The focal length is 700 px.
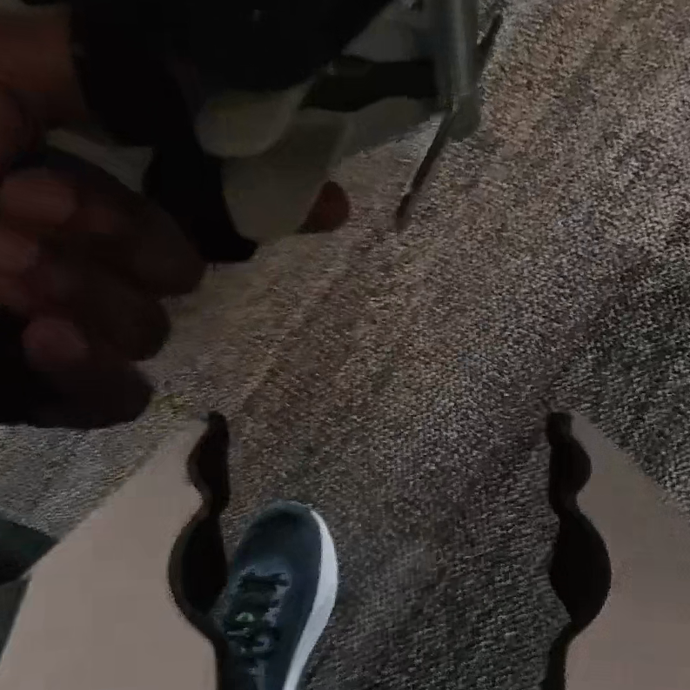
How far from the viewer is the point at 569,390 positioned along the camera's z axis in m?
0.739

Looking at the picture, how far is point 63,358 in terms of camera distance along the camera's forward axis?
18.6 centimetres

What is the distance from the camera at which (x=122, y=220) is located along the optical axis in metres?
0.199

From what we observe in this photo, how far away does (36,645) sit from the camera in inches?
3.07

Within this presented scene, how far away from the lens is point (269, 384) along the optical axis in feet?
2.758

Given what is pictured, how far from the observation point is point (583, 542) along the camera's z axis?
95 millimetres
